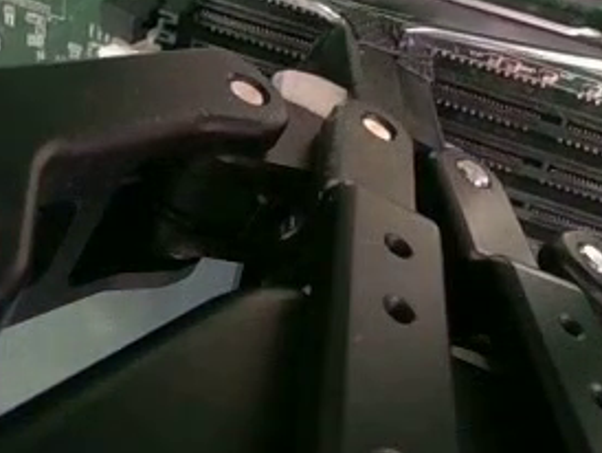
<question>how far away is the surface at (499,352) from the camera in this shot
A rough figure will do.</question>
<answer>Roughly 96 millimeters from the viewpoint.</answer>
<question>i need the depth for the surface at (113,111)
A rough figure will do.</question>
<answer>The depth is 93 millimeters.</answer>
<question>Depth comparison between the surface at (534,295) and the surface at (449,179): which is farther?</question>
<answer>The surface at (449,179) is the farther one.</answer>
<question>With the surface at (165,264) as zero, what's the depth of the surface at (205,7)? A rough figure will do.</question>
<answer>Approximately 50 millimeters.</answer>
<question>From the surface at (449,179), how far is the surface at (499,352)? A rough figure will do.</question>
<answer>It's about 32 millimeters.</answer>
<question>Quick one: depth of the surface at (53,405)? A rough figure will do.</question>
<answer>It's 68 millimeters away.</answer>
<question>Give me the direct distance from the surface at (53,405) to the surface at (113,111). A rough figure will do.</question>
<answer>About 36 millimeters.</answer>
